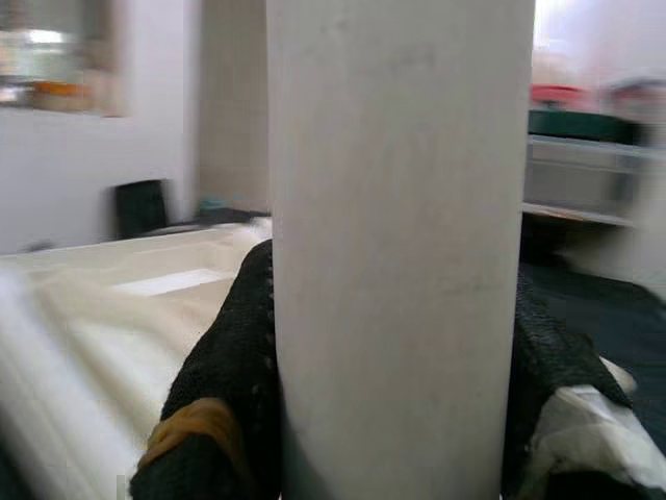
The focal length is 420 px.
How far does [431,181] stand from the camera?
52 millimetres

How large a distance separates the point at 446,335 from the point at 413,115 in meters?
0.028

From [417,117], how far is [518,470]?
51 millimetres

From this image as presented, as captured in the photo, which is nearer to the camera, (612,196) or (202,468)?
(202,468)

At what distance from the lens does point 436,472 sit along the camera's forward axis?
0.056m

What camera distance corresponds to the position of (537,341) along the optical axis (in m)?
0.061

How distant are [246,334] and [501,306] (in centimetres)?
3.6

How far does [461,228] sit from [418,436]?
0.028 metres

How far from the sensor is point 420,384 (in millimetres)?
54

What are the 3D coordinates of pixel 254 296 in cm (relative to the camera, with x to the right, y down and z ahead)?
(-1.3, 0.9, 6.8)

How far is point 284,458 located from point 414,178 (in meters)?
0.044

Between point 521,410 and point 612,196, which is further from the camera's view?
point 612,196

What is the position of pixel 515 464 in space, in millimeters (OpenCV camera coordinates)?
(26, 32, 60)

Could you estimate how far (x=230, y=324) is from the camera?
63mm

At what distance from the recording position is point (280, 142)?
5.8 centimetres

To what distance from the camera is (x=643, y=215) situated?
2.716 ft

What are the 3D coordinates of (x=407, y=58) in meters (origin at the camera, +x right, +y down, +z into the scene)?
(0.009, -0.022, 0.050)

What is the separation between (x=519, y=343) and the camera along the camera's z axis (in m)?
0.062

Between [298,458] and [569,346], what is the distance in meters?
0.042

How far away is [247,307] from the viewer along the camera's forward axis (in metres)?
0.066
